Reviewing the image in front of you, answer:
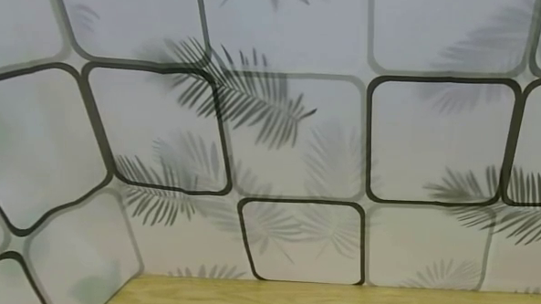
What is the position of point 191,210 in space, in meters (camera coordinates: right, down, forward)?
(-0.118, 0.101, 0.705)

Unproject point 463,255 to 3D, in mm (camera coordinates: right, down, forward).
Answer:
(295, 174, 620)

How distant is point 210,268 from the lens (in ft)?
2.49

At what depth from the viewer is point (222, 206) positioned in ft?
2.25

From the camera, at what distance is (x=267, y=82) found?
1.938 ft

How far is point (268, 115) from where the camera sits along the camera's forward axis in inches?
23.86

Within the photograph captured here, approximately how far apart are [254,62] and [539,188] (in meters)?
0.43

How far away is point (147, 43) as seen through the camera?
2.048 ft

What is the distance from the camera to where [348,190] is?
2.036ft

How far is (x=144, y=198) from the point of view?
73.1cm

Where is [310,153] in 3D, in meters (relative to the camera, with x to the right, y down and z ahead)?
(0.055, 0.003, 0.613)

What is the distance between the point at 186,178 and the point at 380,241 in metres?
0.30

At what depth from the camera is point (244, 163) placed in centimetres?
64.2

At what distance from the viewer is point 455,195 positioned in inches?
22.99
